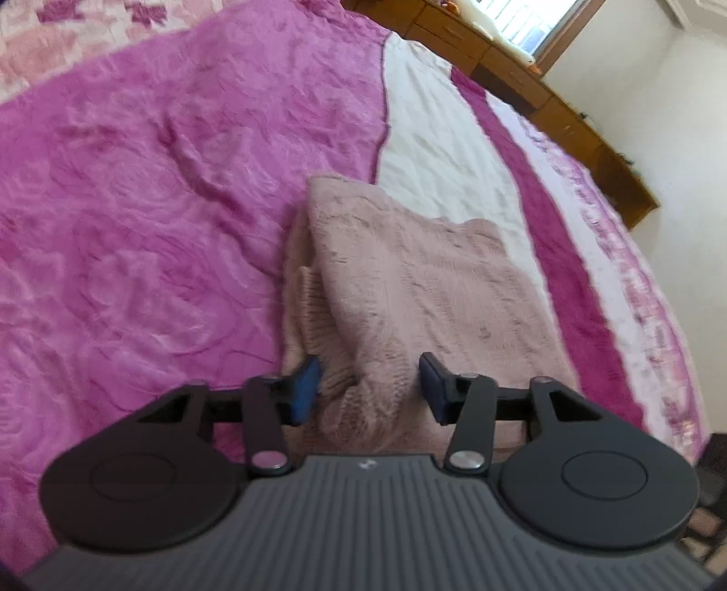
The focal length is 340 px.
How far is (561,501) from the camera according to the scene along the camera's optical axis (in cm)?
4.2

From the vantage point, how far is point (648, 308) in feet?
2.111

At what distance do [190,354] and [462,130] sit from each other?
674mm

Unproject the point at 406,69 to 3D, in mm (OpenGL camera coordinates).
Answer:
(103, 574, -793)

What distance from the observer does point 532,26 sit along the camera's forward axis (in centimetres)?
204.6

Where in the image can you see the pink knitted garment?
[409, 282]

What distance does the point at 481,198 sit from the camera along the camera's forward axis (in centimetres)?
48.2

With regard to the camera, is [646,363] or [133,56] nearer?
[133,56]

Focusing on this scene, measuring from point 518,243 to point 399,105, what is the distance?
0.316 meters

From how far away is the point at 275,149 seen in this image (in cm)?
30.6

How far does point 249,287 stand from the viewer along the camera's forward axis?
200mm

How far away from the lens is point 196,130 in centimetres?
25.8

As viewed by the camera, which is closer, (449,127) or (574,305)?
(574,305)

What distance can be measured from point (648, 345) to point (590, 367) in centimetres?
34.5

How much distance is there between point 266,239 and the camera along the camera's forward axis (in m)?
0.226

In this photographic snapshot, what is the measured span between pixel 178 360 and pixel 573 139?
108.88 inches

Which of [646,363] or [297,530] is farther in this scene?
[646,363]

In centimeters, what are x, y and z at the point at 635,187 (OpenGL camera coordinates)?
(195.8, 67.0, -182.8)
